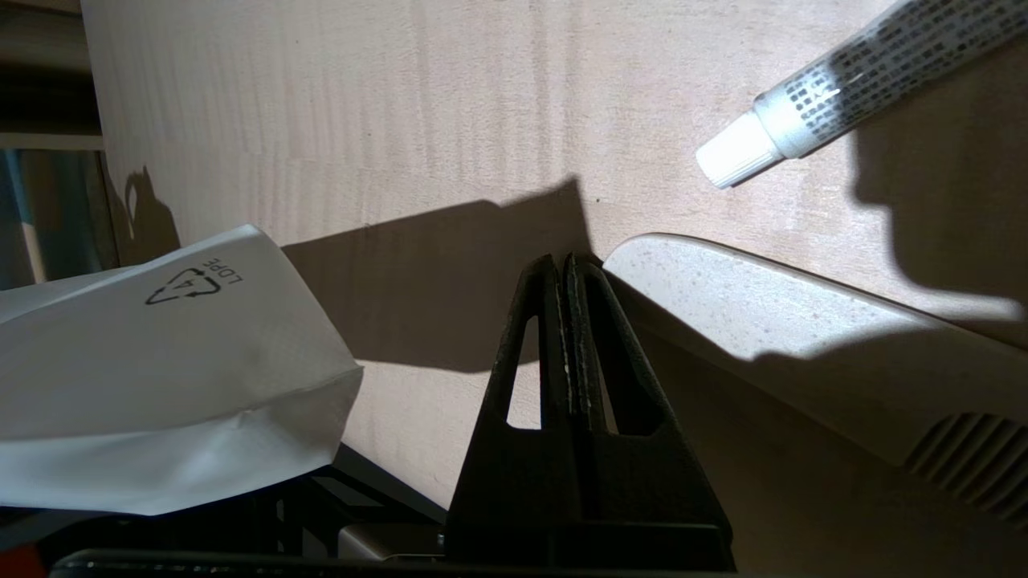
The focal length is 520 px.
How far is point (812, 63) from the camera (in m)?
0.079
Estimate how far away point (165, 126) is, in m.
0.258
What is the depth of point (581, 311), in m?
0.106
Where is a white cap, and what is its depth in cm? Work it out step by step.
Pixel: (740, 151)
Edge pixels: (706, 174), (766, 134)
Size in pixels = sqrt((766 - 706)^2 + (174 - 134)^2) = 72 px
Actual size: about 1.2 cm
Distance = focal length * actual size / size in pixels = 520 * 1.2 / 72 = 8.7 cm
